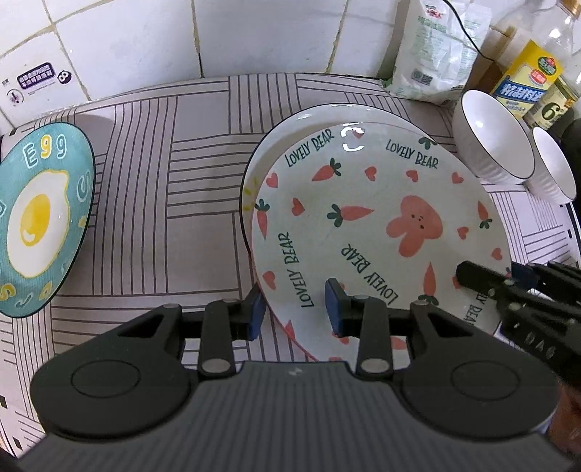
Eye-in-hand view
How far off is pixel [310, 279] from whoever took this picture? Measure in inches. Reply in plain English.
Pixel [310, 279] sits 6.4 in from the camera.

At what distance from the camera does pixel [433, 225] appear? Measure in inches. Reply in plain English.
The range from the camera to pixel [433, 225] is 7.6 in.

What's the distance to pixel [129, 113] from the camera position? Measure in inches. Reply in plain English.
Pixel [129, 113] has a depth from the camera of 9.1 in.

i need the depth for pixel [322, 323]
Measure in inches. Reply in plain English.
The camera sees pixel [322, 323] at a depth of 5.6 in.

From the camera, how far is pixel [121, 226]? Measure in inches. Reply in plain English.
From the viewpoint of this photo, pixel [121, 226] is 7.7 in away.

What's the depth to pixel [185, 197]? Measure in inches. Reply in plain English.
The depth at pixel [185, 197] is 8.3 in.

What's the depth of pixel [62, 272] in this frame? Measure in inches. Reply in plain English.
The depth of pixel [62, 272] is 6.4 in.

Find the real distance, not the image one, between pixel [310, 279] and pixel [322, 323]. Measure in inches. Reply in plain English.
A straight line from pixel [310, 279] to pixel [322, 323] would be 1.2 in long.

